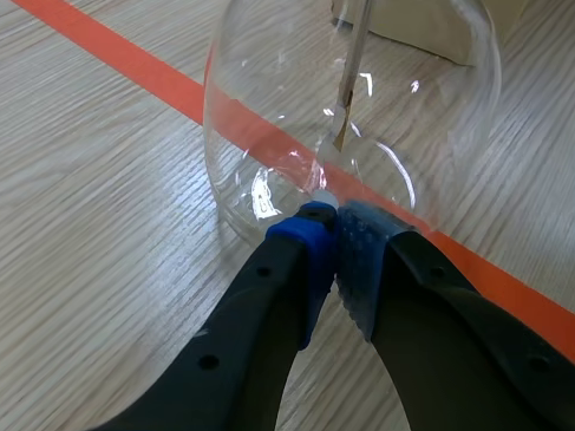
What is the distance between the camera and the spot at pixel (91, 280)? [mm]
166 millimeters
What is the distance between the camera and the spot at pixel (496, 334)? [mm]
72 millimeters
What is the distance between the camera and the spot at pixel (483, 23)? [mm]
229 millimeters
